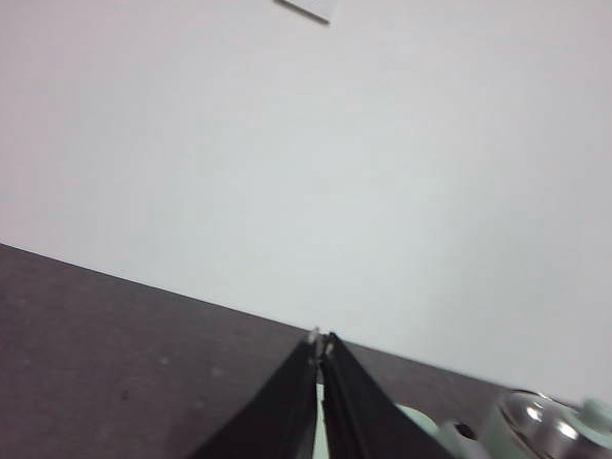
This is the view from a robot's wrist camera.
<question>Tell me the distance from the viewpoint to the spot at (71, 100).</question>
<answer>0.675 m</answer>
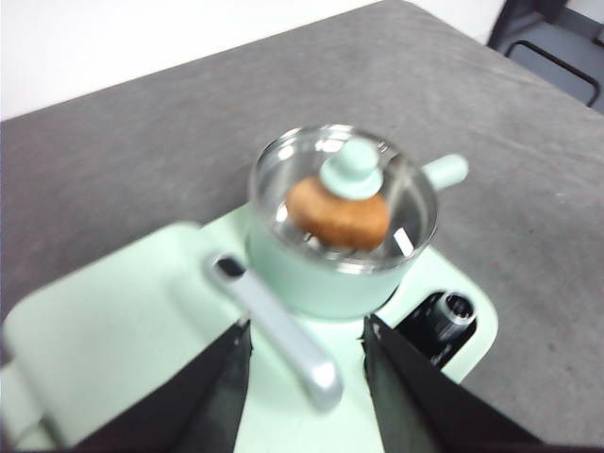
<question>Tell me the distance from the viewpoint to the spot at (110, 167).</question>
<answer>0.514 m</answer>
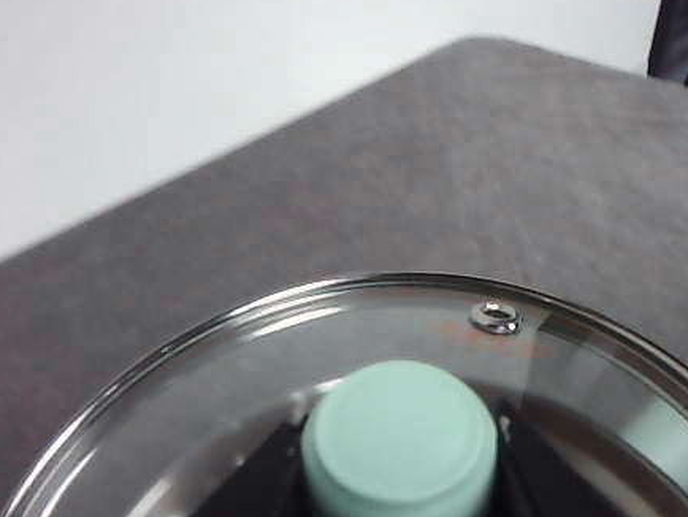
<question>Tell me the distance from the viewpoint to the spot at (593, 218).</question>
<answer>0.533 m</answer>
